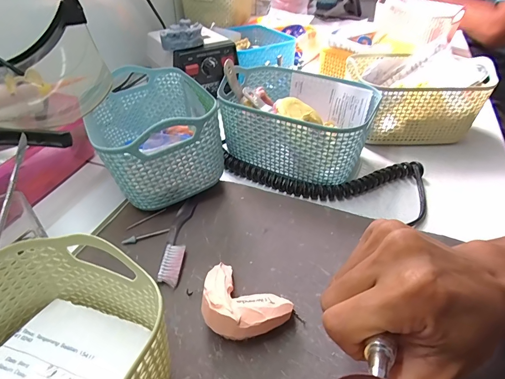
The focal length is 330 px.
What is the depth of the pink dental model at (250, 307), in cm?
23.9
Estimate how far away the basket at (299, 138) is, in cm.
39.5
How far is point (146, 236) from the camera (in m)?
0.306
